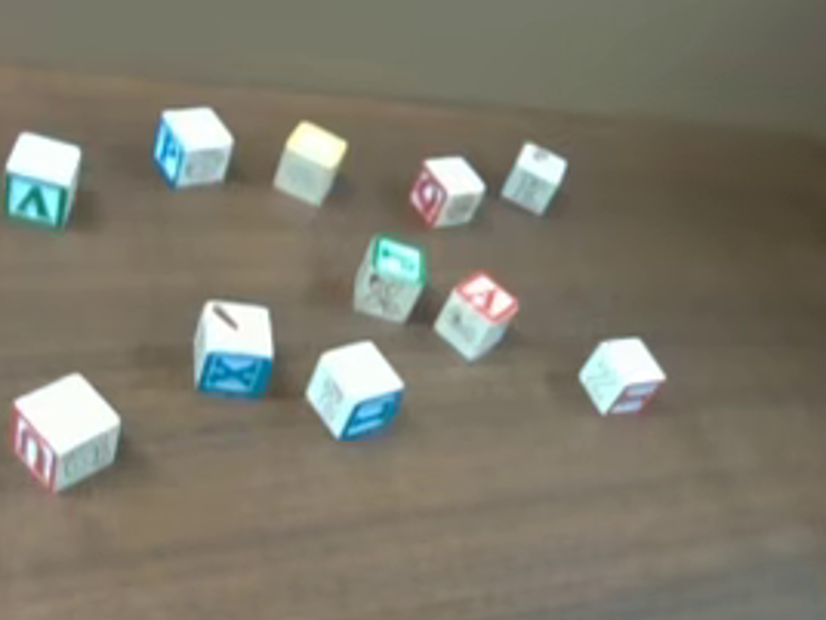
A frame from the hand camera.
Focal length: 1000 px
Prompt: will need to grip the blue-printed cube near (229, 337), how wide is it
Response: 34 millimeters

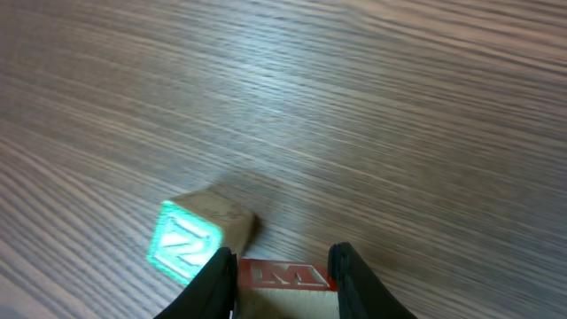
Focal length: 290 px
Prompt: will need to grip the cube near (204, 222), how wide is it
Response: 39 millimeters

